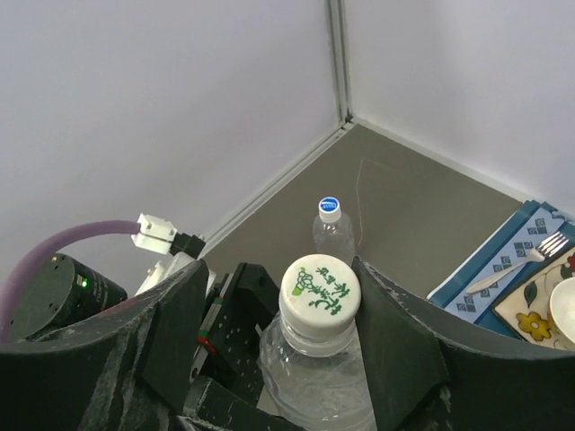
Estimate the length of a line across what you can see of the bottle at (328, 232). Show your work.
Real span: about 6.0 cm
Opposite edges: (314, 234), (352, 229)
Span in pixels = sqrt((352 - 314)^2 + (234 - 229)^2) = 38 px
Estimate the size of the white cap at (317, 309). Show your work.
Real span: about 4.0 cm
Opposite edges: (311, 355), (326, 255)
Span in pixels = sqrt((326 - 311)^2 + (355 - 255)^2) = 101 px
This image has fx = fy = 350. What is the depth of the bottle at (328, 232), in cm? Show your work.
Depth = focal length * real span / span in pixels = 350 * 6.0 / 38 = 55.3 cm
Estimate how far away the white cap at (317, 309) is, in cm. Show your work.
Depth = focal length * real span / span in pixels = 350 * 4.0 / 101 = 13.9 cm
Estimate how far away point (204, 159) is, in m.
0.72
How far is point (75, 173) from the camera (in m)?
0.56
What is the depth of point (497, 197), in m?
0.70
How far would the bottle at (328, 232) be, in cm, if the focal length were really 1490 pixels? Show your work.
Depth = focal length * real span / span in pixels = 1490 * 6.0 / 38 = 235.3 cm
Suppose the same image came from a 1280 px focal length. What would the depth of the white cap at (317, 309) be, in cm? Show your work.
Depth = focal length * real span / span in pixels = 1280 * 4.0 / 101 = 50.7 cm
